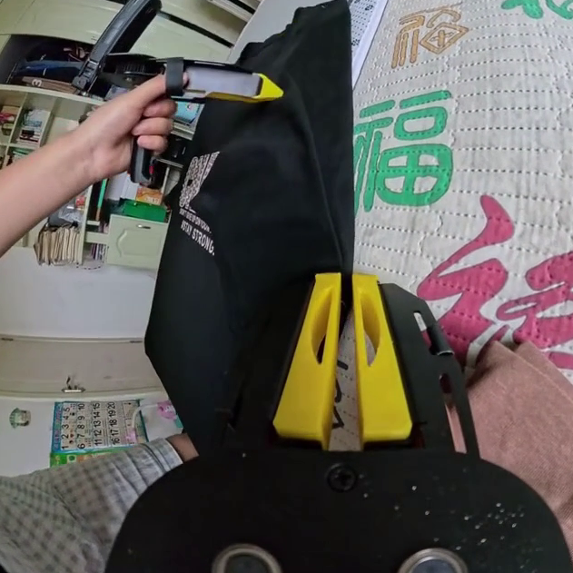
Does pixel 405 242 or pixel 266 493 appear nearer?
pixel 266 493

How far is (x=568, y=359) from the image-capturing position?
63mm

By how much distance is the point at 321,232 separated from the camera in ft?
0.605

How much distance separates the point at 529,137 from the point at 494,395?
0.126 meters

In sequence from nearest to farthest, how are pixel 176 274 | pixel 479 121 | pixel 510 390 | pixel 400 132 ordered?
pixel 510 390
pixel 479 121
pixel 400 132
pixel 176 274

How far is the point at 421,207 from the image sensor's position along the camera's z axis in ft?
0.424

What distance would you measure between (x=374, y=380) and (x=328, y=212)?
14.0 cm

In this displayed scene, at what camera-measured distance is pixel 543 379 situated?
0.186 feet

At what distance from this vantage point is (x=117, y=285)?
7.483ft

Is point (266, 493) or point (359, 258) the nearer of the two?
point (266, 493)

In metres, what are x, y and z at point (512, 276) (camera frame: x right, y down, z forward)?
(0.104, -0.004, 0.087)

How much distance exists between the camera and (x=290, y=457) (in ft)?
0.164

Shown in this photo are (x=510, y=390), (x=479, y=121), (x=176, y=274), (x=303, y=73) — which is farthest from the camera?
(x=176, y=274)

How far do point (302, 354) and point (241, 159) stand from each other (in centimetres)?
26.3

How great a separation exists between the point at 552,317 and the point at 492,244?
0.154 feet

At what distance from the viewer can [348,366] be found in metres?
0.167

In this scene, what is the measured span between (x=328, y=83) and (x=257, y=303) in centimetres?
21.4

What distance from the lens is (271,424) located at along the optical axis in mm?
64

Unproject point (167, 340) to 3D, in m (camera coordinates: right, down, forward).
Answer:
(-0.246, 0.108, 0.497)

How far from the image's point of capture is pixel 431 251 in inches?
4.87

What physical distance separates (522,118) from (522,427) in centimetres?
14.8

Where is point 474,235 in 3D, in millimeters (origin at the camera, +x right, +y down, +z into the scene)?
(94, -26, 104)
